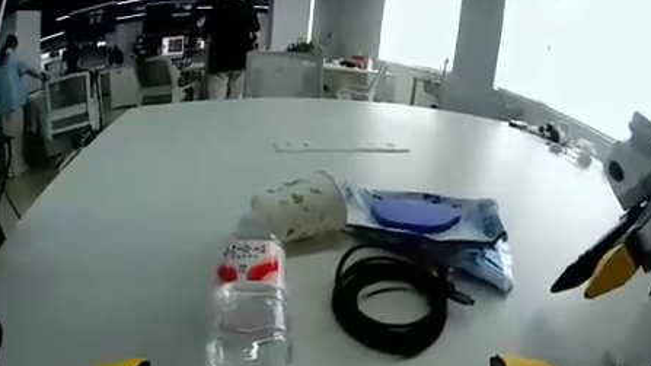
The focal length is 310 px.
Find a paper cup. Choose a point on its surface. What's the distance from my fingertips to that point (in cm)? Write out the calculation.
Where the fingertips would meet: pixel (314, 346), depth: about 12.4 cm
Paper cup: pixel (305, 207), depth: about 29.6 cm
Forward = object depth - fingertip depth = 29.6 - 12.4 = 17.2 cm
Right of the fingertips: about -1.2 cm
Down from the fingertips: about -7.0 cm
Distance = sqrt(forward^2 + right^2 + down^2) = sqrt(17.2^2 + (-1.2)^2 + (-7.0)^2) = 18.6 cm
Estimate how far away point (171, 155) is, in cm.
52.0
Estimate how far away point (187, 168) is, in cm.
47.0
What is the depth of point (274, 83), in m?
1.604
